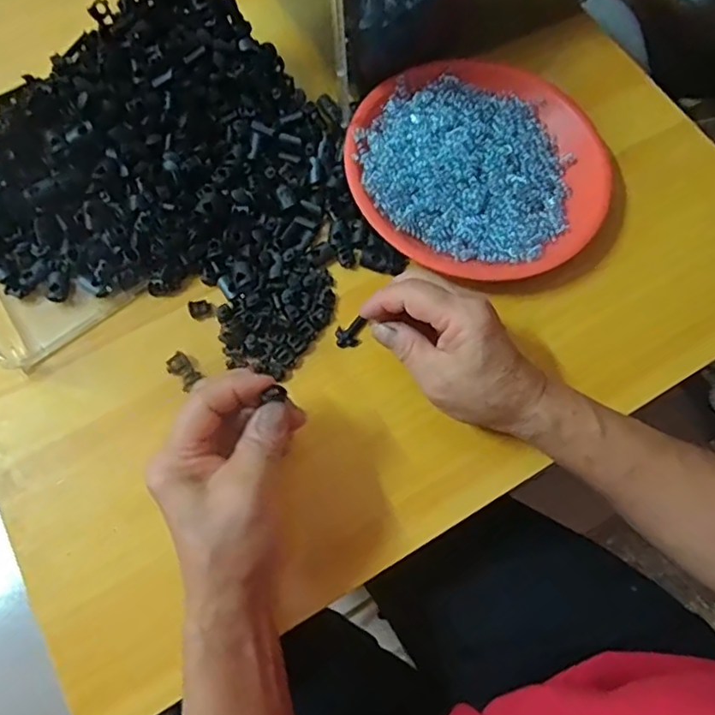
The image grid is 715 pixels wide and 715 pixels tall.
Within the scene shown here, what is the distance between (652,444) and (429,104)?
28.6 cm

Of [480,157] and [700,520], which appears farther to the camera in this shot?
[480,157]

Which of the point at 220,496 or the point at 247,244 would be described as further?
the point at 247,244

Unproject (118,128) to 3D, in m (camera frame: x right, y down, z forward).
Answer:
(-0.163, -0.156, 0.392)

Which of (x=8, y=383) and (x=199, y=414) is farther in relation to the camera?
(x=8, y=383)

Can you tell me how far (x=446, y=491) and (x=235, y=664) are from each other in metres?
0.16

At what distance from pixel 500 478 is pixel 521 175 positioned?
226 mm

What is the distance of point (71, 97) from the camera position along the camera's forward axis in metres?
0.40

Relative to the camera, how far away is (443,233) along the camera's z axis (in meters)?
0.42

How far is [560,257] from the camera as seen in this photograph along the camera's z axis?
0.41 metres

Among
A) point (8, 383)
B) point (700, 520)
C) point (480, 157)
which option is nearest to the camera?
point (700, 520)

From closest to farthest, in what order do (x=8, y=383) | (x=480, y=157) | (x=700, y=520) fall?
(x=700, y=520) → (x=8, y=383) → (x=480, y=157)

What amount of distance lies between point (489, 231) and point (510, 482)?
0.18m

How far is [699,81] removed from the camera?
1056mm

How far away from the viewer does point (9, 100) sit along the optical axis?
0.39 m

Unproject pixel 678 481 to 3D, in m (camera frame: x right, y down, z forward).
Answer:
(0.183, 0.071, 0.346)

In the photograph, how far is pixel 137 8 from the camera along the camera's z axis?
403mm

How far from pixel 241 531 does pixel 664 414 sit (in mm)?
745

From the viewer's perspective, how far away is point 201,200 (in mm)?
401

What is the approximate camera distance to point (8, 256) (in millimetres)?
405

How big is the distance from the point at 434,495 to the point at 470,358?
9.7 centimetres

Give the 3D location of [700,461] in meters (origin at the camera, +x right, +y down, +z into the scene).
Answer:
(0.197, 0.060, 0.349)

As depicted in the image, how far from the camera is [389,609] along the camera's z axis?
49.1 cm
